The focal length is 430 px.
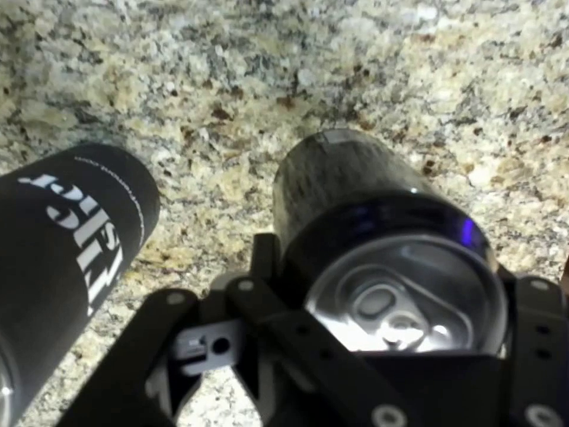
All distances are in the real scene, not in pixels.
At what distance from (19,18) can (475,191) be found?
280 mm

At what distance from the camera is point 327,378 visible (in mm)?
80

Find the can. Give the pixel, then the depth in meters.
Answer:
(341,171), 0.154 meters

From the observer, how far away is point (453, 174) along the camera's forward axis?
269 millimetres

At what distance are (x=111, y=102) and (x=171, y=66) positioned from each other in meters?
0.04

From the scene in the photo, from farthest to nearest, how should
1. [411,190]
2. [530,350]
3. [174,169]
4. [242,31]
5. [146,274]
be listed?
[146,274]
[174,169]
[242,31]
[411,190]
[530,350]

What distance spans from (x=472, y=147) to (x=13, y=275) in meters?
0.24

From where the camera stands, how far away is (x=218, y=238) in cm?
27.8

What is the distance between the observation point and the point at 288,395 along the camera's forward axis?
3.64 inches

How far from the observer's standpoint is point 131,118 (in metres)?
0.25

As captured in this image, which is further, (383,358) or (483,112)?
(483,112)

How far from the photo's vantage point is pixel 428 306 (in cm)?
11.9

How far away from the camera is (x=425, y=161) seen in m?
0.27

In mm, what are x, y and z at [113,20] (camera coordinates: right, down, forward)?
(-93, -104, 235)

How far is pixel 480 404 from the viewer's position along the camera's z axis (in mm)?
83

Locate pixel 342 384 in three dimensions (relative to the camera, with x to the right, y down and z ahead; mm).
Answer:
(10, 30, 77)

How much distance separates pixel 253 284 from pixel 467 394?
2.33 inches

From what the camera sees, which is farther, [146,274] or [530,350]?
[146,274]
